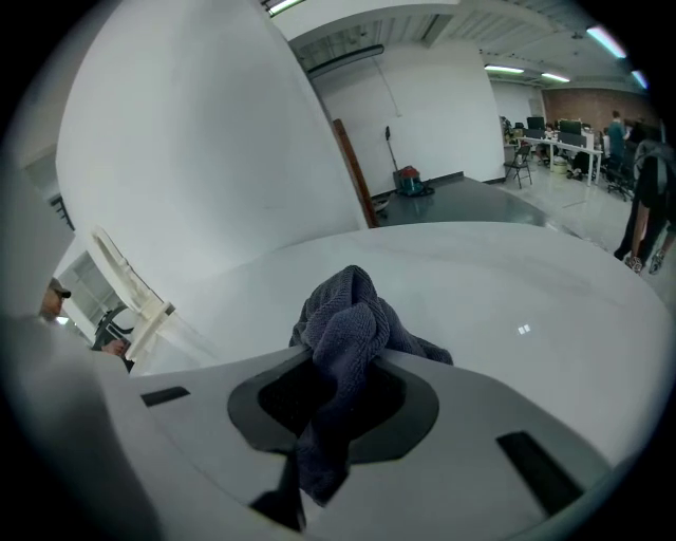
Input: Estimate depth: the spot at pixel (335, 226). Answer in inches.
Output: 13.2 inches
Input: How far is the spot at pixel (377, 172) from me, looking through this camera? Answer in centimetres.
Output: 251.7 centimetres
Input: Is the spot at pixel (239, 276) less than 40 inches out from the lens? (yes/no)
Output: yes
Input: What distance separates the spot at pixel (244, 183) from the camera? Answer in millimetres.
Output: 292 millimetres
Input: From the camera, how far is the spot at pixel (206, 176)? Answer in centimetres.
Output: 28.2 centimetres
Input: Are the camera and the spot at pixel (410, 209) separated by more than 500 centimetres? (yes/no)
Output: no
